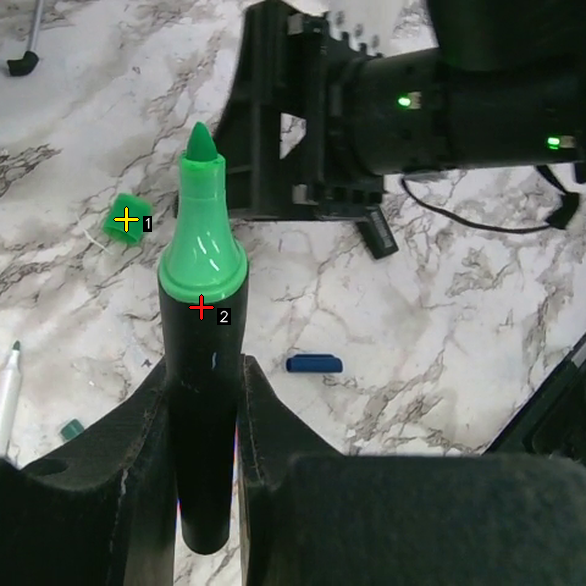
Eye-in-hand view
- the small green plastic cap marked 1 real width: 1.1in.
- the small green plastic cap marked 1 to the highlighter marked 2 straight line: 11.6in.
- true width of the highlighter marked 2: 0.6in.
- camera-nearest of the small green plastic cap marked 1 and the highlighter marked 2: The highlighter.
